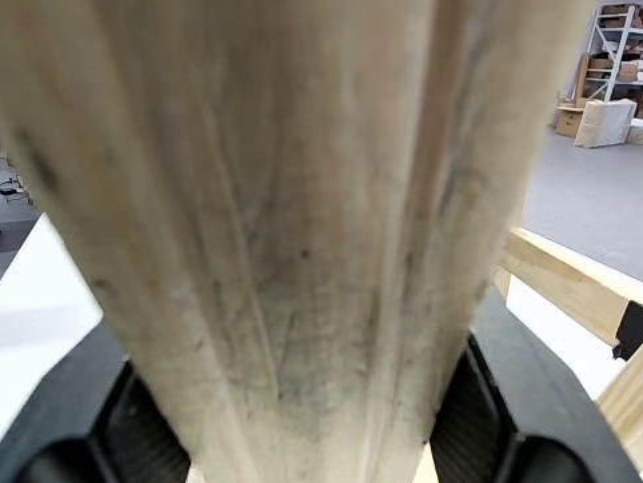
The surface at <287, 388> lies at roughly 61 mm from the camera.
Comparing how far the surface at <239, 459> and the surface at <54, 71> are from the camera, the nearer is the surface at <54, 71>.
Looking through the camera, the surface at <184, 458> is about 72 mm away.
